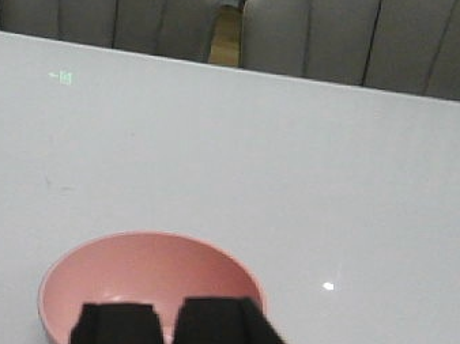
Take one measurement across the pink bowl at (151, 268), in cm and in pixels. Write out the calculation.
Real size ≈ 13.4 cm
Edges: (39, 298), (257, 282)
Apparent size = √((257 − 39)² + (298 − 282)²) = 219 px
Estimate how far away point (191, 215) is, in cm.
59.3
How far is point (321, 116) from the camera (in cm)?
80.7
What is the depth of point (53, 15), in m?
1.442
